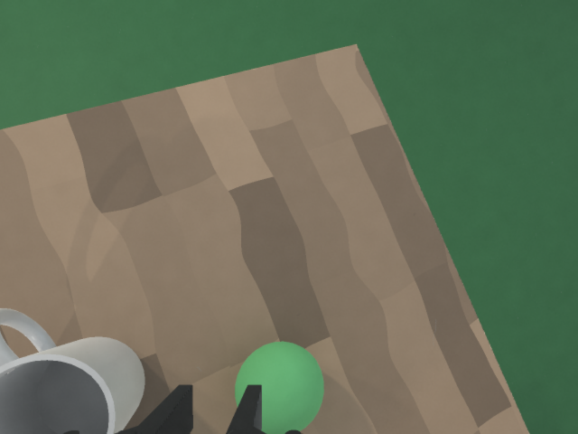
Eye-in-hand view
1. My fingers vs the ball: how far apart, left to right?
9 millimetres right.
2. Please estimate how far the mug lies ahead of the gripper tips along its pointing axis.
Close to 143 millimetres.
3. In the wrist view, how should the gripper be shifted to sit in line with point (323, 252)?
35 millimetres right and 32 millimetres up in the gripper's own frame.
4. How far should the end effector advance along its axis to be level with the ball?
It's 128 millimetres.
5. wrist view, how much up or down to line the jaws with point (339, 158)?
Jog 120 millimetres up.
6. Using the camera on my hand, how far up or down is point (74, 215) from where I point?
67 millimetres up relative to the gripper axis.
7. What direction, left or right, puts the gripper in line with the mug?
I'd say left.
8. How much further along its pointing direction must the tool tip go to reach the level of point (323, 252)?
About 224 millimetres.
